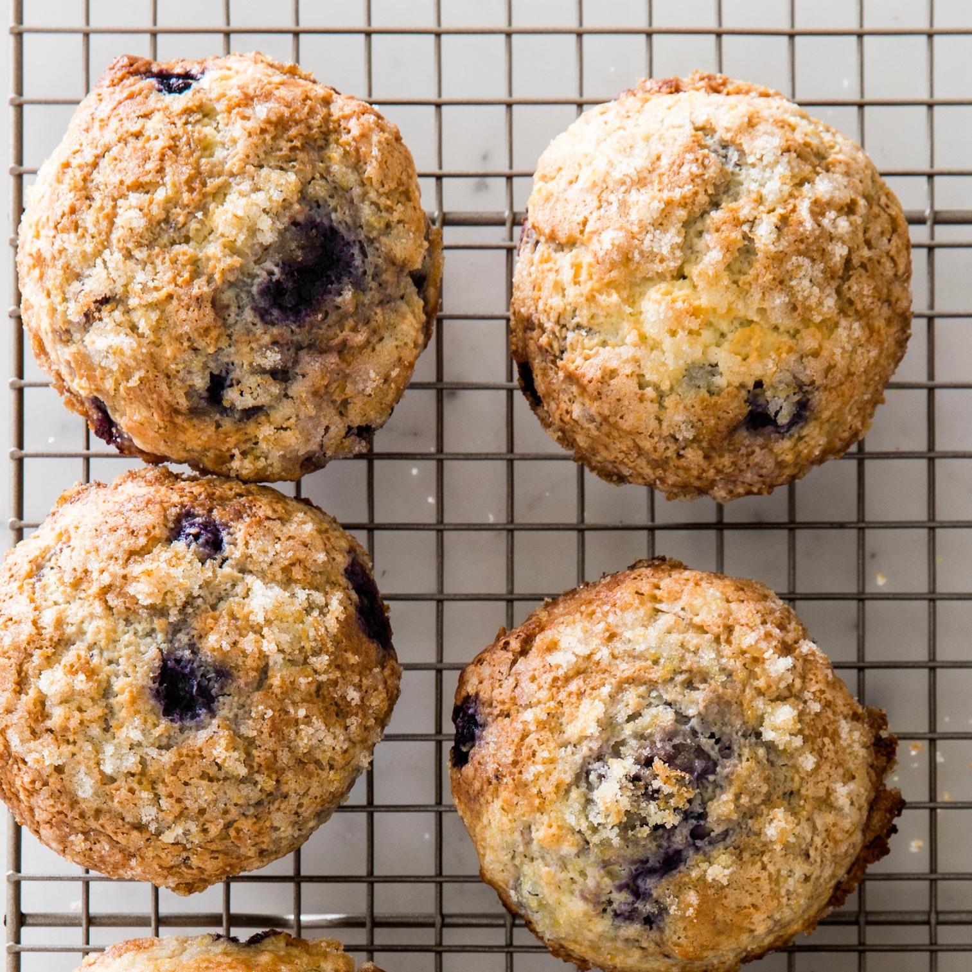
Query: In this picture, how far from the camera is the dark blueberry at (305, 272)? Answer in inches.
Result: Roughly 11.2in.
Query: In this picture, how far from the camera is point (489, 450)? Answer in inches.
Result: Roughly 14.1in.
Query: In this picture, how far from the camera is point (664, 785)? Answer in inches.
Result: Roughly 11.0in.
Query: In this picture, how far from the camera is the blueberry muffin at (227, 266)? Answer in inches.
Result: Roughly 11.0in.
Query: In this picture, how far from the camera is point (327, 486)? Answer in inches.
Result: Roughly 14.1in.
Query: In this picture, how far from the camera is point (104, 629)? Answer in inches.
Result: Roughly 11.0in.
